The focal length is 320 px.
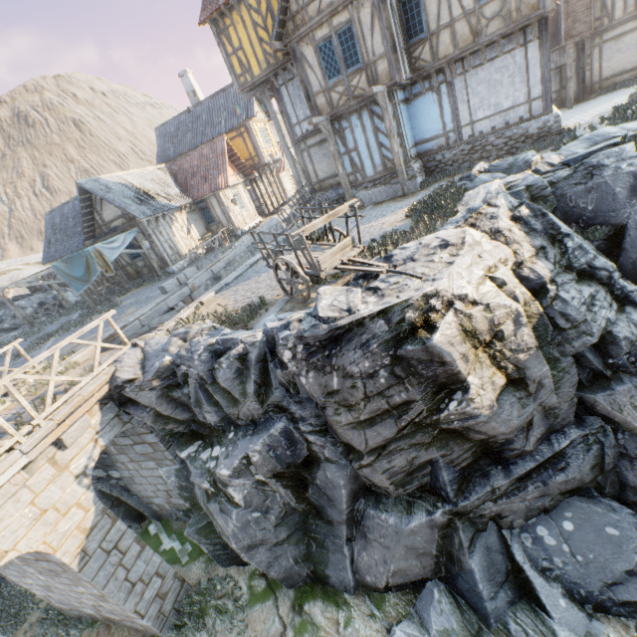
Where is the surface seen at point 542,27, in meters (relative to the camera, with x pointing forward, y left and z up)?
(10.73, -7.56, 9.81)

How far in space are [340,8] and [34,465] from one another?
53.6 ft

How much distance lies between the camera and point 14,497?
6027mm

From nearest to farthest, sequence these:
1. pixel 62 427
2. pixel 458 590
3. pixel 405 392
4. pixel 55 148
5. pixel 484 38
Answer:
pixel 405 392 → pixel 62 427 → pixel 458 590 → pixel 484 38 → pixel 55 148

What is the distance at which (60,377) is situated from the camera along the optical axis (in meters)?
6.92

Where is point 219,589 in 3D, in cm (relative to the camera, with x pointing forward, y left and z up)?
(873, 272, -744)

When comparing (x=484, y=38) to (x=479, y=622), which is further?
(x=484, y=38)

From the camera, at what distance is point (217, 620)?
8172 millimetres

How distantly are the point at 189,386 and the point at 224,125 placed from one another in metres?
24.3

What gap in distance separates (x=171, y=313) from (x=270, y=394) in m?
9.04

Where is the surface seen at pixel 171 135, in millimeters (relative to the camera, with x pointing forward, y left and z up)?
(26984, 12438, 15474)

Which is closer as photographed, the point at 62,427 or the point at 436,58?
the point at 62,427

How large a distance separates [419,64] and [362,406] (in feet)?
44.3

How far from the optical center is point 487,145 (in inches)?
513

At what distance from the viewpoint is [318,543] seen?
7.75 metres

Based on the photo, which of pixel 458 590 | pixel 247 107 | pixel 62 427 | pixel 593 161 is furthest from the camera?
pixel 247 107

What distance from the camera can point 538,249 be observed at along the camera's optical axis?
21.7 ft

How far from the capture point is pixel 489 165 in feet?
33.5

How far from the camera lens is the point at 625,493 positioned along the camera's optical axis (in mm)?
6977

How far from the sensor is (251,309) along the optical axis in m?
7.86

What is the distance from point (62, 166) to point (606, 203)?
96.9m

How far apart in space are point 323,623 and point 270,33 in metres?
21.3
